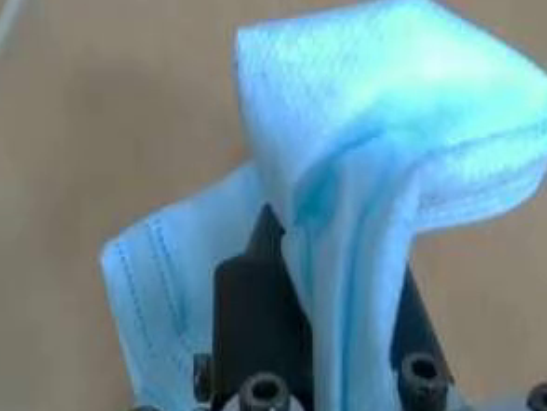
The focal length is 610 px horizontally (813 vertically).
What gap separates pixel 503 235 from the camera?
0.702ft

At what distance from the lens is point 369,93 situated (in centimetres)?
12.4

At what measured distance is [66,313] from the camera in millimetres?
179

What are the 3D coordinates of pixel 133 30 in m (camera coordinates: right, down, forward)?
(-0.049, -0.045, 0.208)

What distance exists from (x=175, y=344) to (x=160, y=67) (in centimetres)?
9.1

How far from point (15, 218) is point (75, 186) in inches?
0.78

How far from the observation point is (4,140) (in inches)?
7.45

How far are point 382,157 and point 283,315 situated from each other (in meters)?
0.030

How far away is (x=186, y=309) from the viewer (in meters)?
0.142

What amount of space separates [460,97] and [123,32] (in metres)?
0.124

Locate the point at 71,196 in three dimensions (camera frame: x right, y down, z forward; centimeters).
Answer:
(-6.5, -0.2, 18.9)

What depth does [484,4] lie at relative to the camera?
9.45 inches

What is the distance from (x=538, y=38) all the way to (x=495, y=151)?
0.431ft

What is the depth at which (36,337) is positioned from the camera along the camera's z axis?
0.175m

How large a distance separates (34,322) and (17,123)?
0.165 feet

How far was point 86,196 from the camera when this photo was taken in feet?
0.623

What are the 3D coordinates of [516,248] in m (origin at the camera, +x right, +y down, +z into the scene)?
(0.084, 0.011, 0.213)

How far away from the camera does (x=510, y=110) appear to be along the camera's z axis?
0.129 metres
